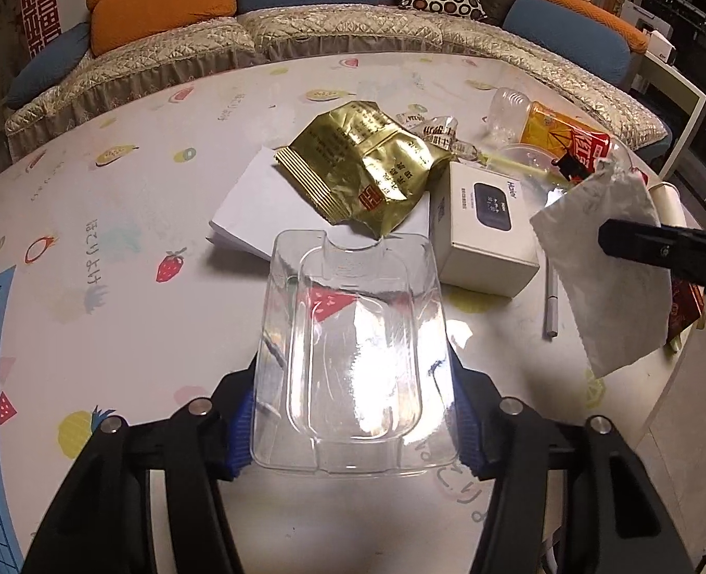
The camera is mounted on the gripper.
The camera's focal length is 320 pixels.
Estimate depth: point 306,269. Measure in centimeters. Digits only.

10.7

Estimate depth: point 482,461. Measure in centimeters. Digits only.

6.4

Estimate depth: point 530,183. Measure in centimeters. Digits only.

29.0

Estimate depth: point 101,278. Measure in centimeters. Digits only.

19.5

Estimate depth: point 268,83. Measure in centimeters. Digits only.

38.7

